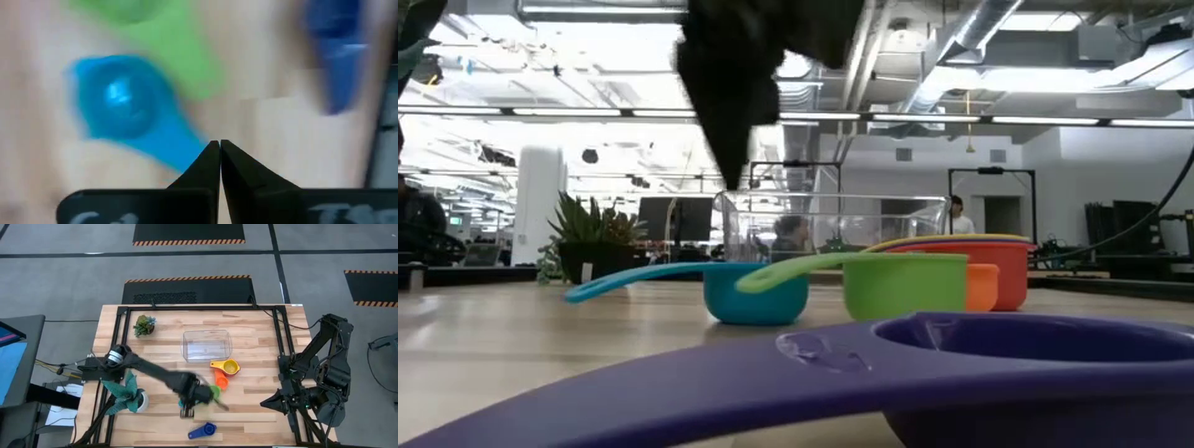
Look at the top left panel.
How much should the end effector move right or left, up or down, and forward or back to get to the light blue cup at x=119, y=100, in centimetres? No need to be exact. Return JSON. Count right and up and forward as positive.
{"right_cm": -8, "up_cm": 1, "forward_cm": 7}

